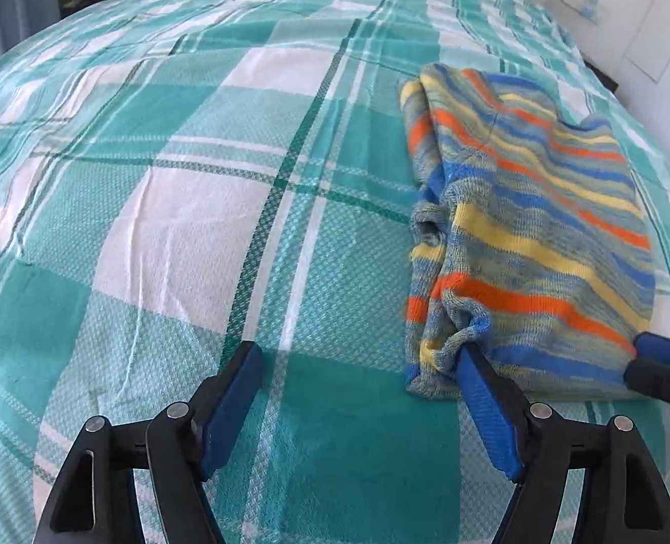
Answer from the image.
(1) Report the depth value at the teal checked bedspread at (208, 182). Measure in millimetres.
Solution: Maybe 145 mm.
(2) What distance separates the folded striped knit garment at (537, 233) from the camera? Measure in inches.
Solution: The camera is 4.7 in from the folded striped knit garment at (537, 233).
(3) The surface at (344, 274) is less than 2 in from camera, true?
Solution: nope
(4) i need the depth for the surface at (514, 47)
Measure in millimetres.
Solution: 449 mm from the camera.
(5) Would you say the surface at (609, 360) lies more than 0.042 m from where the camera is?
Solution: yep
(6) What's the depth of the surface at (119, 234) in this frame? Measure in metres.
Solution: 0.125 m or so.
